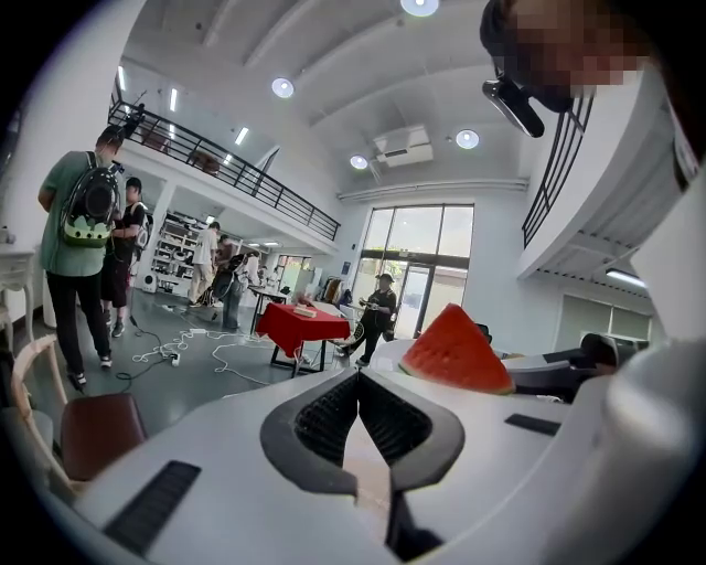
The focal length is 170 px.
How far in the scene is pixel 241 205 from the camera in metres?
3.413

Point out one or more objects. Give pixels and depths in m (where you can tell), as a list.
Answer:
- watermelon (453, 351)
- red table (305, 324): 1.469 m

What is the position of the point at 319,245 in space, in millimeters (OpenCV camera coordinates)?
(-1221, -1355, 5506)

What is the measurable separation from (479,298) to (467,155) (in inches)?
160.96

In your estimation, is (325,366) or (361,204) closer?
(325,366)

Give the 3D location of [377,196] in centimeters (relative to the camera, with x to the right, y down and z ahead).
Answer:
(77.7, -306.8, 536.1)

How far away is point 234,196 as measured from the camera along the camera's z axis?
10.559ft

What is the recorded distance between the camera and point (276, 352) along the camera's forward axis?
182.4 centimetres

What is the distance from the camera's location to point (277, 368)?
173.5cm

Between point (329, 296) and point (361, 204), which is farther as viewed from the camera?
point (361, 204)

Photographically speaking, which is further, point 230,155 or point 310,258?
point 310,258

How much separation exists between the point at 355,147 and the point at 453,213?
12.647 ft

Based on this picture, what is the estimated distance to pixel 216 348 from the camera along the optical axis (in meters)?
1.631

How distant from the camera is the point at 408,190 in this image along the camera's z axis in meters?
4.638

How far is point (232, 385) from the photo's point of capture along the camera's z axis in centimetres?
116.1

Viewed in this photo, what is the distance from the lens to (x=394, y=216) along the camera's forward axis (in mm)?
5382

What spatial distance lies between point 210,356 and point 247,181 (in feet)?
15.000

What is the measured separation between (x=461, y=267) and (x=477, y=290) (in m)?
0.741
